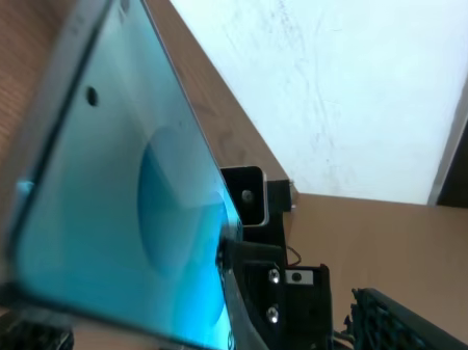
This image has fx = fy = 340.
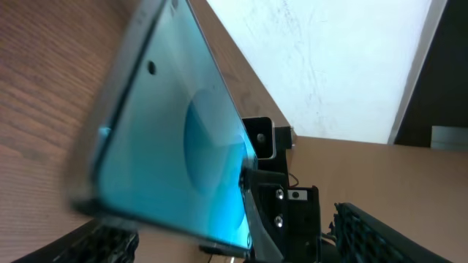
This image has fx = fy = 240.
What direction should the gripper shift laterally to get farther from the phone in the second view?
right

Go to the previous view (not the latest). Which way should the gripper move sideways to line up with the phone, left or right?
left

